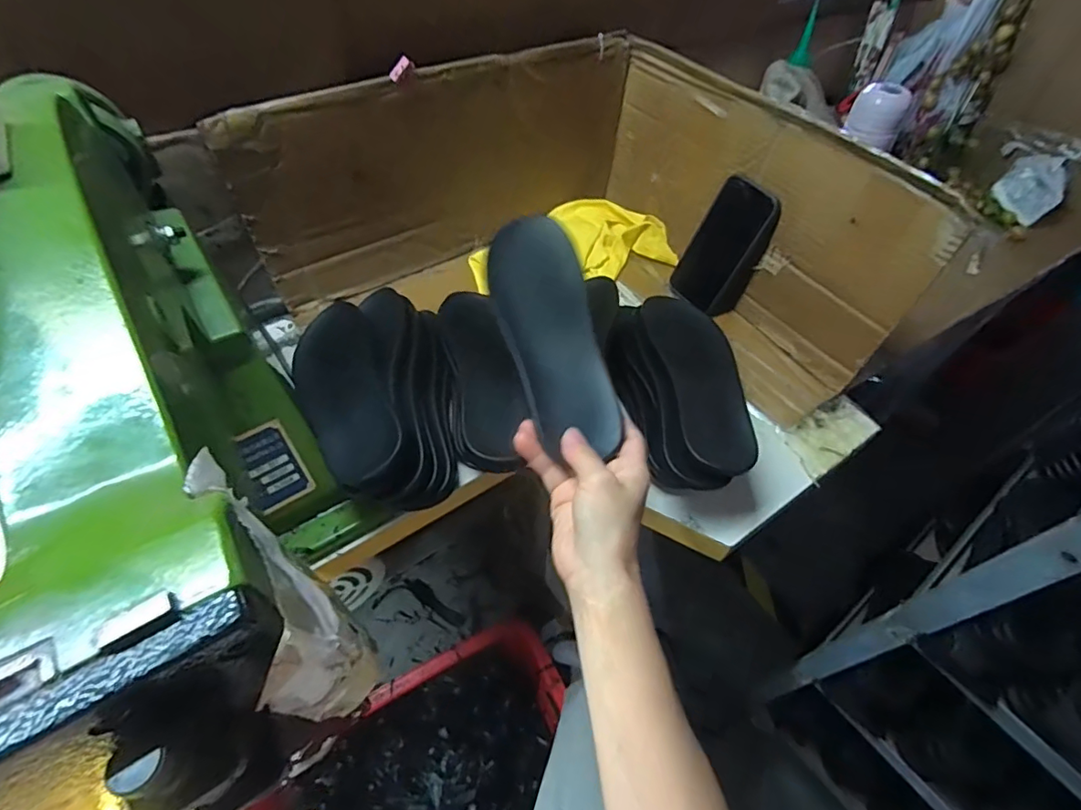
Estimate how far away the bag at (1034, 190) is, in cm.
98.3
